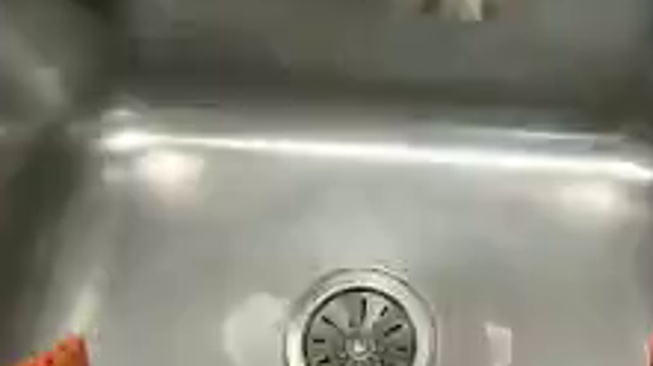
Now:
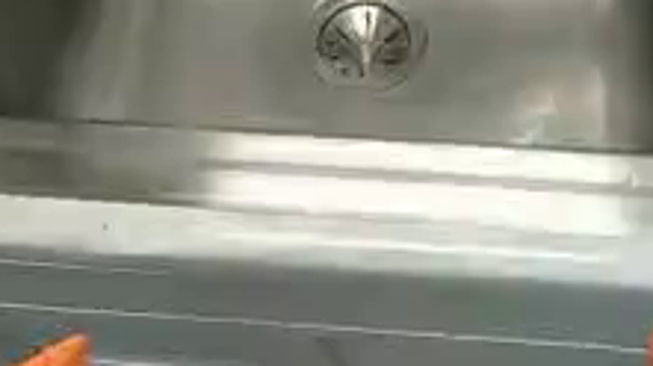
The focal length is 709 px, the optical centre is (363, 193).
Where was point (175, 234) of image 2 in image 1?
out of view
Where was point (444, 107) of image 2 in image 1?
out of view
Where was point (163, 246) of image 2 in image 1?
out of view
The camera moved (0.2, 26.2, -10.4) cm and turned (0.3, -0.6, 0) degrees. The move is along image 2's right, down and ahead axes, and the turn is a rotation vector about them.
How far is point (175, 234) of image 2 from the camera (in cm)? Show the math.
Match in image 1: out of view, so can't triangulate
Depth ≈ 36.3 cm
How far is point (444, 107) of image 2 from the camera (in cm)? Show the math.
Match in image 1: out of view, so can't triangulate
Depth ≈ 62.6 cm
